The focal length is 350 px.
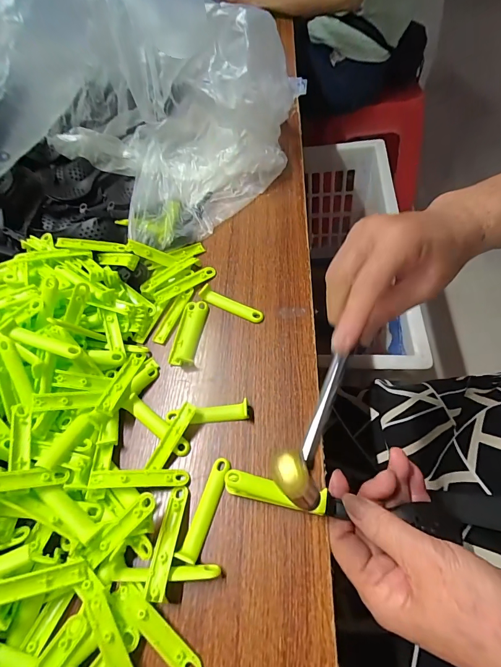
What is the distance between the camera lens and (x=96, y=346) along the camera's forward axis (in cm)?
36.3

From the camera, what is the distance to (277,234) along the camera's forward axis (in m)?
0.431

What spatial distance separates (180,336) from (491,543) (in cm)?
32.0

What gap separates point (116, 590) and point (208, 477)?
0.097 m

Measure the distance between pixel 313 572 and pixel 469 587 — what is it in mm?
98

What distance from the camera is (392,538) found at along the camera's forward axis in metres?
0.223

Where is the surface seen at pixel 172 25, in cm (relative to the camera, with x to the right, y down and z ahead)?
(-20.5, -81.0, 92.7)

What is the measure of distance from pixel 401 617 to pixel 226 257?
0.357 meters

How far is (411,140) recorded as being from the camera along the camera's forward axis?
1099mm

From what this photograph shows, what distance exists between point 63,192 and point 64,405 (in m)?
0.333

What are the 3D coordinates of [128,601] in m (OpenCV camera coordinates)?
(-0.084, 0.186, 0.246)

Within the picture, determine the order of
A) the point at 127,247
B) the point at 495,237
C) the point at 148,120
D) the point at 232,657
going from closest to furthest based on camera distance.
the point at 232,657, the point at 495,237, the point at 127,247, the point at 148,120

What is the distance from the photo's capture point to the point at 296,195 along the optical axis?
0.471m

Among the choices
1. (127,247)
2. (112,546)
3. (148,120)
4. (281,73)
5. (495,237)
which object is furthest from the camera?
(148,120)

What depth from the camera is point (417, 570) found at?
20.4cm

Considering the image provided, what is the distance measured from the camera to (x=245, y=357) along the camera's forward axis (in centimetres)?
34.8

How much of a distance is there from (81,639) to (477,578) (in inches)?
9.77

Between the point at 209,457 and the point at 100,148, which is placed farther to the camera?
the point at 100,148

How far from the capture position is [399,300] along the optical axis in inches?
10.71

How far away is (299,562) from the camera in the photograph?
251mm

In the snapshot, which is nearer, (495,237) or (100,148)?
(495,237)

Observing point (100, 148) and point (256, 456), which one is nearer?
point (256, 456)

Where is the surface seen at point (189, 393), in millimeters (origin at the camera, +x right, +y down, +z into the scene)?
(-58, 57, 335)
